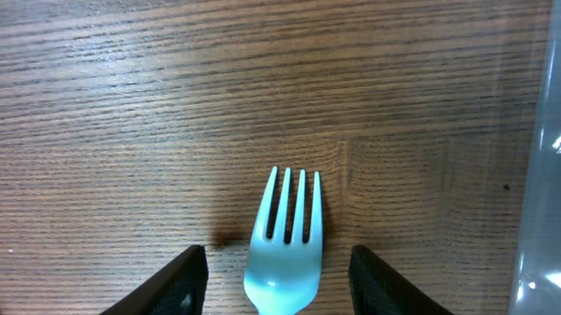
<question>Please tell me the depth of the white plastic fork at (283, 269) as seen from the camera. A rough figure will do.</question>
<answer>The white plastic fork at (283, 269) sits about 4in away.</answer>
